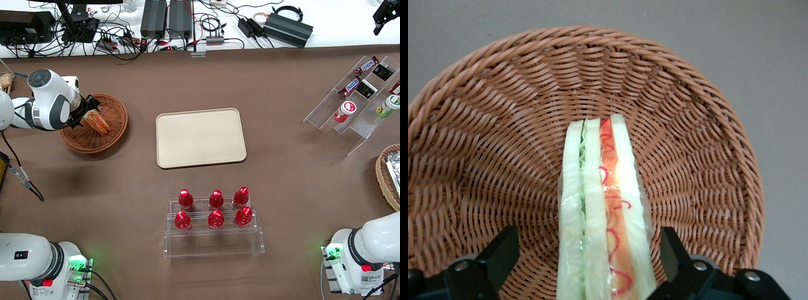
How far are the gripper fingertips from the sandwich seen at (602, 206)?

About 30 mm

